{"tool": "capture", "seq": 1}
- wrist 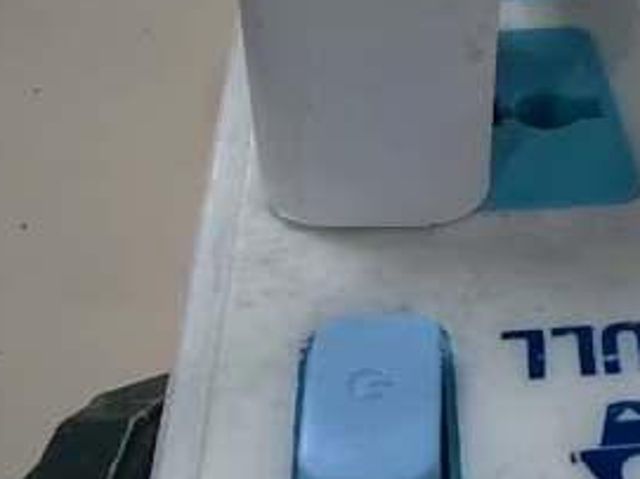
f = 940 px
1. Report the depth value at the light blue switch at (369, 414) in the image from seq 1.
Approximately 2.7 in.
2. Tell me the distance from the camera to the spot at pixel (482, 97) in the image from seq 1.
Approximately 3.3 in.
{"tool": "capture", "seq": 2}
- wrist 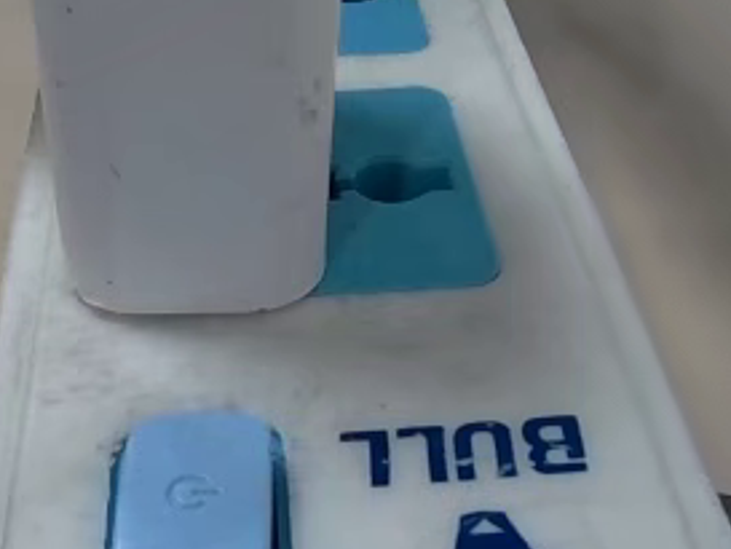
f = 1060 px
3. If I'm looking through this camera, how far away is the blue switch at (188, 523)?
Approximately 2.6 in.
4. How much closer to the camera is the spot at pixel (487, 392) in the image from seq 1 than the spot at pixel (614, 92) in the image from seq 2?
4.4 in.
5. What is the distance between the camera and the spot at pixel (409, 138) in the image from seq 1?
Approximately 3.3 in.
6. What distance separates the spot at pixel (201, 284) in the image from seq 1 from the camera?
Approximately 3.4 in.
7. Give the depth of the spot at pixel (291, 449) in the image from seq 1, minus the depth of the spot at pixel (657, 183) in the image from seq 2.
-3.7 in.
